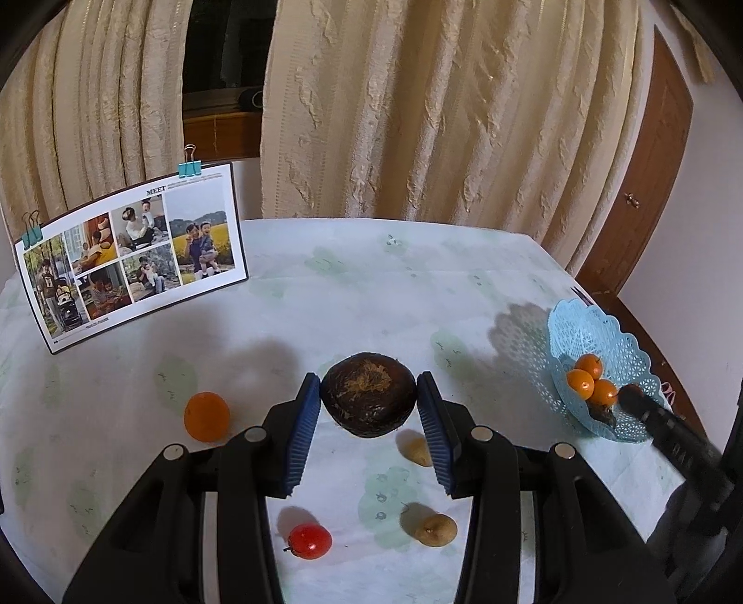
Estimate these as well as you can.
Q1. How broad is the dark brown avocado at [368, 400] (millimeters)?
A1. 39 mm

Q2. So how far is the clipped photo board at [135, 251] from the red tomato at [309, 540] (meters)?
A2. 0.308 m

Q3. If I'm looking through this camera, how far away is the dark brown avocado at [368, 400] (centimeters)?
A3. 10.8 cm

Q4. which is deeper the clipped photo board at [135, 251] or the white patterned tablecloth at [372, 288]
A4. the white patterned tablecloth

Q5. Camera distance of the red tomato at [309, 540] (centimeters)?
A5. 12.8 cm

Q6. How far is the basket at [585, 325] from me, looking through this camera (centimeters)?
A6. 31.8 cm

